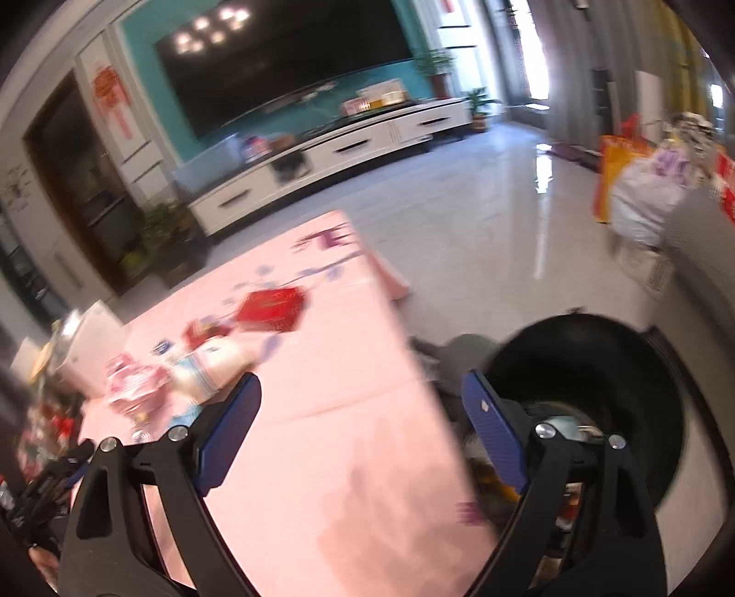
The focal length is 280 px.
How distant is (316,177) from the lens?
1761mm

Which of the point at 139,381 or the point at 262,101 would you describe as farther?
the point at 262,101

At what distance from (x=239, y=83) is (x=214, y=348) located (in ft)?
6.53

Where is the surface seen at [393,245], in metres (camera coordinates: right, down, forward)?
(0.117, -0.216, 1.140)

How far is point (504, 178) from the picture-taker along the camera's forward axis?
4.233ft

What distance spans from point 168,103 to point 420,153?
194.0 cm

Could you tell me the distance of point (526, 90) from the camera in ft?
5.94

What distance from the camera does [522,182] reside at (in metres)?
1.23

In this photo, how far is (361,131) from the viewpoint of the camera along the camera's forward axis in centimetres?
164.0

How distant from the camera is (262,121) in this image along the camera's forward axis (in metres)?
1.64

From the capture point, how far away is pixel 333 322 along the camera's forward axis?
1.092ft

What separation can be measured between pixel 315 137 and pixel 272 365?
5.662 feet

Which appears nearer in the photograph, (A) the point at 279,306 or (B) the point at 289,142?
(A) the point at 279,306

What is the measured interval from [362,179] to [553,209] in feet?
3.94

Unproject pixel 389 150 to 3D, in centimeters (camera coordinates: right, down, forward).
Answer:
(17.0, -102.4, 177.2)

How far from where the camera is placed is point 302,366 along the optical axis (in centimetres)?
30.0

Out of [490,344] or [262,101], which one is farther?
[262,101]

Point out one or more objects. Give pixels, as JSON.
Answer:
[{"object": "black bin", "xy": [592, 395]}]
